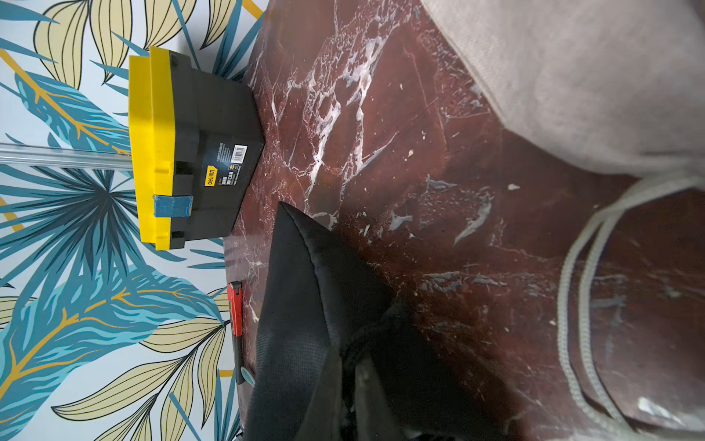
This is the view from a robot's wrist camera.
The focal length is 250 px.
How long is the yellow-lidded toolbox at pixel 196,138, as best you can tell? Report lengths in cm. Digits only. 34.8
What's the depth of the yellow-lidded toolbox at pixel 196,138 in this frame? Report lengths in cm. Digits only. 35.3
